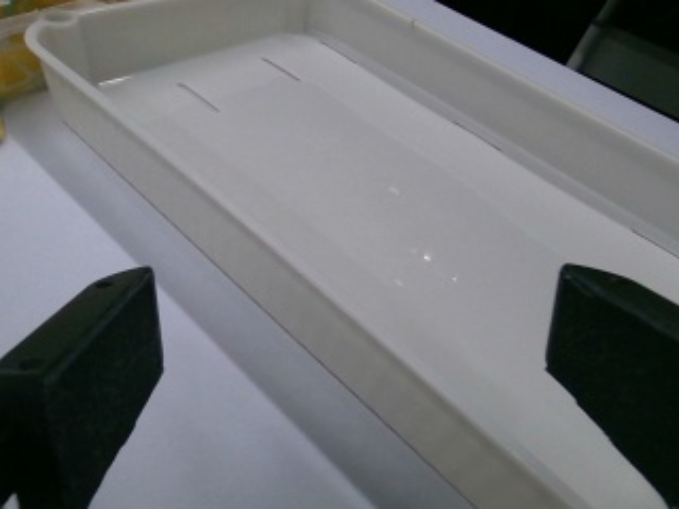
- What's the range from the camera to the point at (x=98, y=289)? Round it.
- About 3 inches.
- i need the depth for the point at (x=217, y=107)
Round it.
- About 10 inches.
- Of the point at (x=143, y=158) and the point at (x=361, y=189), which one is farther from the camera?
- The point at (x=361, y=189).
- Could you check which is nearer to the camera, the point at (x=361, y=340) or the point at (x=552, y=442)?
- The point at (x=361, y=340).
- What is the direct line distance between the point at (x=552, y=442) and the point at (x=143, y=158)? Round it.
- About 7 inches.
